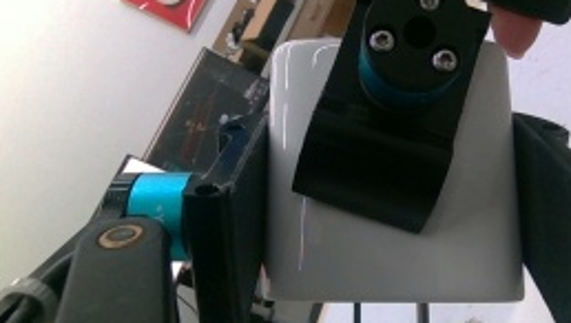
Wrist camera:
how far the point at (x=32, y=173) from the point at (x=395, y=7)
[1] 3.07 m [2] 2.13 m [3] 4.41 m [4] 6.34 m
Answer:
[1] 3.07 m
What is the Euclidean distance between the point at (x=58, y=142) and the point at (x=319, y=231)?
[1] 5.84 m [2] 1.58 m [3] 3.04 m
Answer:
[3] 3.04 m
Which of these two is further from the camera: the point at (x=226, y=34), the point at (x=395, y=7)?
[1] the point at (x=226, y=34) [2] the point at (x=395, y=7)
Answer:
[1] the point at (x=226, y=34)
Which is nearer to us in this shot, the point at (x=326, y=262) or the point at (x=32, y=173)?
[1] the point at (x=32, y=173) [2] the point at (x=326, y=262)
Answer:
[2] the point at (x=326, y=262)
